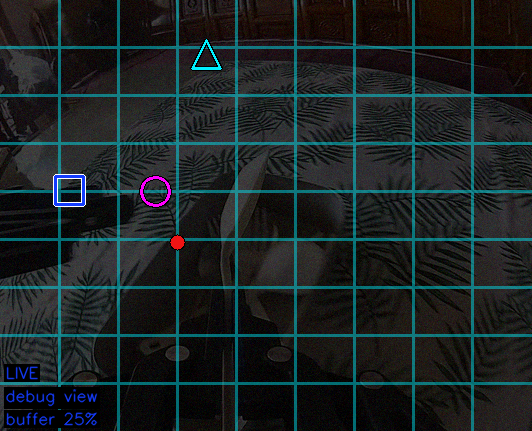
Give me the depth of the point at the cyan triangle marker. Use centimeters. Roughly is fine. 111 centimetres
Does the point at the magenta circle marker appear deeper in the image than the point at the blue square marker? yep
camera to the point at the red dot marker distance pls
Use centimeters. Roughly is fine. 24 centimetres
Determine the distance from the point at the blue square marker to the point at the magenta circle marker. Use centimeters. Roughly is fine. 18 centimetres
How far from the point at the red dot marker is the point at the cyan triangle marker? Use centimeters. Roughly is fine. 114 centimetres
